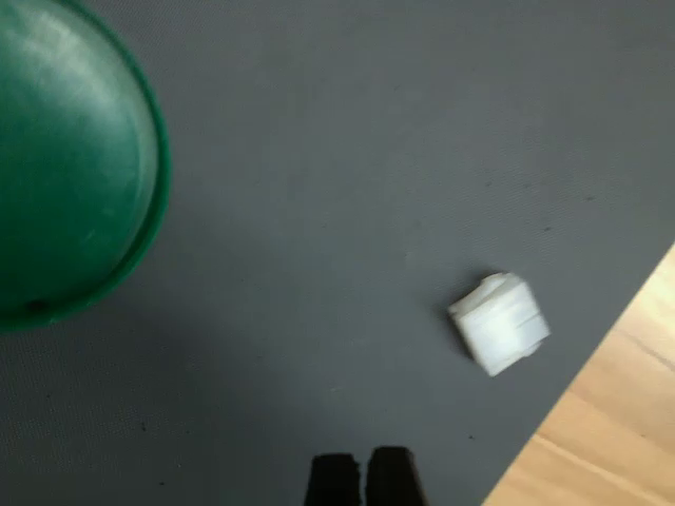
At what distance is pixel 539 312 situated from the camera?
0.226 m

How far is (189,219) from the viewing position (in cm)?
18.3

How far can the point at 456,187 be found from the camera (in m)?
0.204

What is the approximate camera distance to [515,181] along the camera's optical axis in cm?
20.9

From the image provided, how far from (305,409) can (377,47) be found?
0.378ft

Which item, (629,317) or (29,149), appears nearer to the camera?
(29,149)

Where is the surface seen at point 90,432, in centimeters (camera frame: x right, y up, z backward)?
(-7.4, -5.3, -19.2)

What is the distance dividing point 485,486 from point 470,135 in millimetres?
130

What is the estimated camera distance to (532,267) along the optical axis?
0.220 m

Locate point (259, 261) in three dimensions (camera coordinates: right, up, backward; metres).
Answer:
(-0.024, -0.002, -0.192)

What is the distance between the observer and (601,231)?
0.224m

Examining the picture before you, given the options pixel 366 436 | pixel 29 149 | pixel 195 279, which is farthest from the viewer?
pixel 366 436

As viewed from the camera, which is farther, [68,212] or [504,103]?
[504,103]

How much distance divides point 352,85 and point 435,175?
3.9 centimetres

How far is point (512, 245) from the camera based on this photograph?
21.6cm

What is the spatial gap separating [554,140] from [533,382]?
8.7 centimetres

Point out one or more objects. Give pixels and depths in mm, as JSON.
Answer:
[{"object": "white terminal", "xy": [500, 322], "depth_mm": 207}, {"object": "green lid", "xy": [65, 168], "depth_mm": 167}]

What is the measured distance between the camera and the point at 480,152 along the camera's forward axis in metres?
0.203
